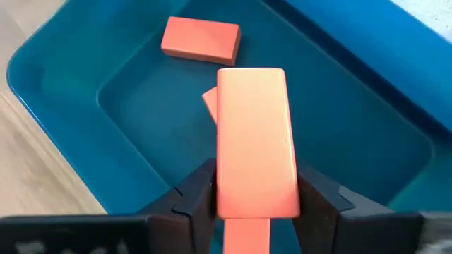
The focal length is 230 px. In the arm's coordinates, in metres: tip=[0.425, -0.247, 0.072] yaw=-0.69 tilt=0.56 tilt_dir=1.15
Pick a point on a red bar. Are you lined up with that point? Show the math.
Red bar: at (254, 142)
Where the gripper would land: (252, 166)
Gap right in the image ≈ 0.002 m
Gap up in the image ≈ 0.008 m
Image right, in the arm's axes = (cos(yaw), sin(yaw)) = (cos(-0.69), sin(-0.69)) = (0.771, -0.637)
Image up, in the arm's axes = (-sin(yaw), cos(yaw)) = (0.637, 0.771)
Move = gap right * image right + gap up * image up = 0.002 * (0.771, -0.637) + 0.008 * (0.637, 0.771) = (0.007, 0.005) m
New position = tip + move = (0.425, -0.247) + (0.007, 0.005) = (0.432, -0.242) m
Length of the move = sqrt(0.007^2 + 0.005^2) = 0.009 m
Lined up (within 0.02 m)? 0.009 < 0.02, so yes
